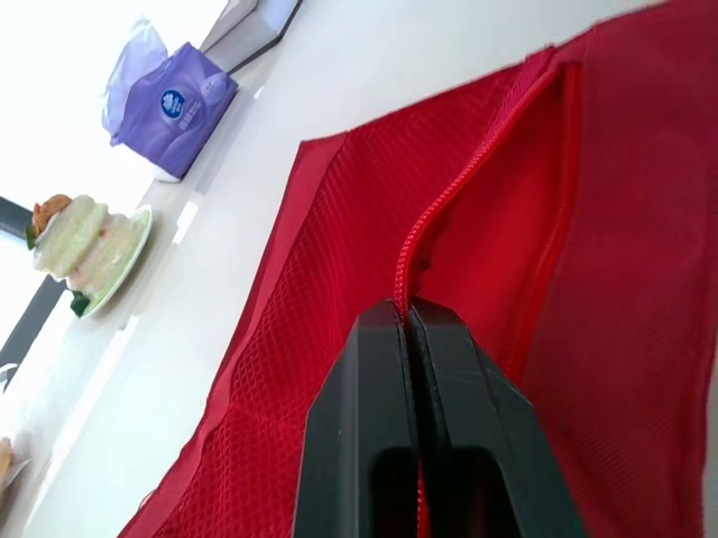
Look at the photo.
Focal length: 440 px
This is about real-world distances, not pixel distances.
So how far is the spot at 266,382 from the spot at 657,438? 0.097 m
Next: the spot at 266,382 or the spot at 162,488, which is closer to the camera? The spot at 266,382
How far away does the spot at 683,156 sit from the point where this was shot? 0.103 m
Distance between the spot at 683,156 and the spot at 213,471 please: 0.150 m
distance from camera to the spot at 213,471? 0.127 m
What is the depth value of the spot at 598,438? 0.090 m
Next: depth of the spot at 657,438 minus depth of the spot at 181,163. -0.343 m
